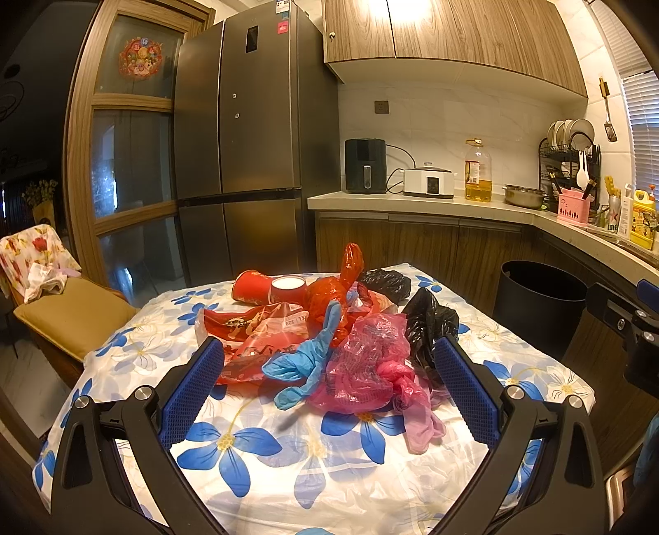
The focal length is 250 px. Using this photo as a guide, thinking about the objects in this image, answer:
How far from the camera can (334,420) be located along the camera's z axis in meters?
0.232

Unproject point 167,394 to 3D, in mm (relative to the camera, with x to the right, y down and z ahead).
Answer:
(-54, 42, 66)

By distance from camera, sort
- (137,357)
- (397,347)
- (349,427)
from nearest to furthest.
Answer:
(349,427) → (397,347) → (137,357)

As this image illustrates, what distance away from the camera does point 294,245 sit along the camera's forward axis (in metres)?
1.019

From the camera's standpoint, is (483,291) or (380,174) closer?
(483,291)

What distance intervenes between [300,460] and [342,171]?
60.89 inches

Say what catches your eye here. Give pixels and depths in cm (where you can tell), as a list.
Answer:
- tan cushion (69, 312)
- red cup (275, 289): 35.7 cm
- fridge (246, 156): 93.5 cm
- counter (433, 205): 90.7 cm
- flowered table (246, 444): 19.3 cm
- pink glove (416, 411): 22.1 cm

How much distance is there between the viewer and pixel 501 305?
419mm

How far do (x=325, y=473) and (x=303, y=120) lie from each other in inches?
43.45

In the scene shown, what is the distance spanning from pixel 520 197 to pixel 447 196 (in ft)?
1.447

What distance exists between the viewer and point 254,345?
261 millimetres

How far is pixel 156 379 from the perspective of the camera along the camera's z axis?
9.93 inches

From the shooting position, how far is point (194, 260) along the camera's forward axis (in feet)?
4.046

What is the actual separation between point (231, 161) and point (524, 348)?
3.755 feet

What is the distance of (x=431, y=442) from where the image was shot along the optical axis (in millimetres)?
201

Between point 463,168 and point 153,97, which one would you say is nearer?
point 153,97

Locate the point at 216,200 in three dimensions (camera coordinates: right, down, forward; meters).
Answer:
(-0.512, -0.316, 1.057)

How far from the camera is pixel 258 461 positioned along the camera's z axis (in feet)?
0.582
